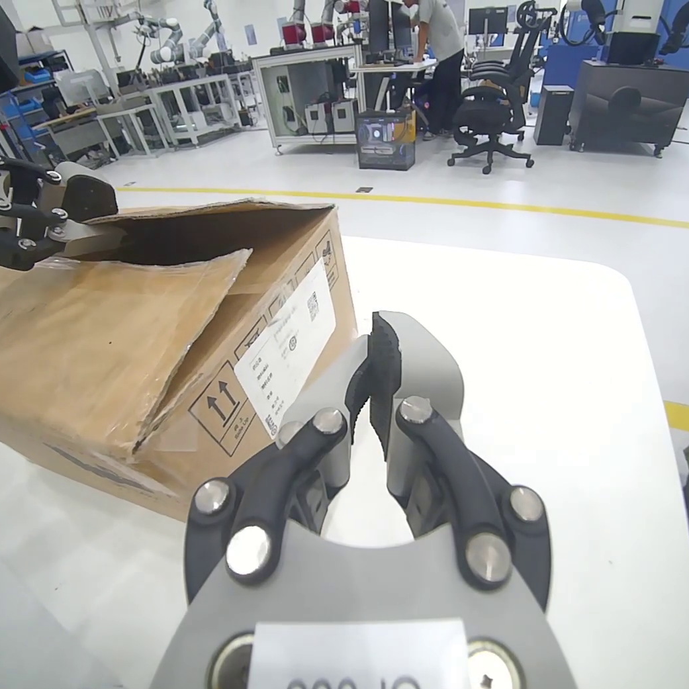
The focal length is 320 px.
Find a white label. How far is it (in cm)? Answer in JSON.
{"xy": [274, 370], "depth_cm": 20.8}
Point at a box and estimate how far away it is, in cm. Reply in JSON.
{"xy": [139, 377], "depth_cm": 14.8}
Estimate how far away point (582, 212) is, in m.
1.912
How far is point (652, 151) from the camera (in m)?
2.619
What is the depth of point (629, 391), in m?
0.301
